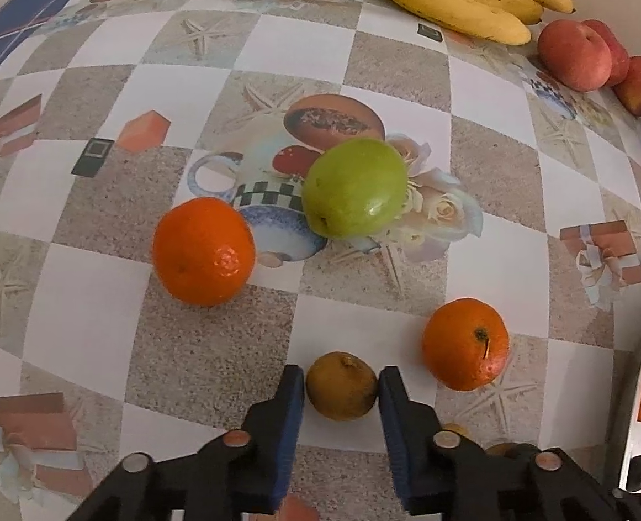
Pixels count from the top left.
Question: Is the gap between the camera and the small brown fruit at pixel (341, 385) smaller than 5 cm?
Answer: nope

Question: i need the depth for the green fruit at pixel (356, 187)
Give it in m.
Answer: The green fruit at pixel (356, 187) sits about 0.123 m away.

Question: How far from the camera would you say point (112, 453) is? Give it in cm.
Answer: Estimated at 11.0 cm.

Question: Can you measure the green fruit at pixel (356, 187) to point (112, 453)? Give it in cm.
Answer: Around 15.2 cm.

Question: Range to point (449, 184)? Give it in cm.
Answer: I'd say 16.8 cm.

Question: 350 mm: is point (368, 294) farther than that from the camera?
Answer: nope

